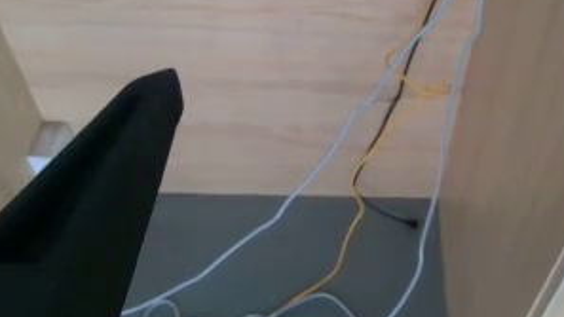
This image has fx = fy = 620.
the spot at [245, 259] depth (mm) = 1240
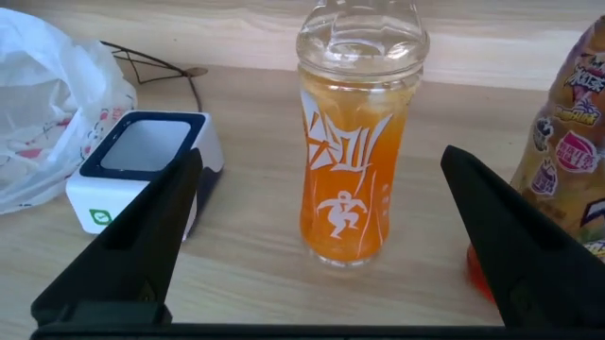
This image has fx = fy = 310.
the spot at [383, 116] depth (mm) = 158
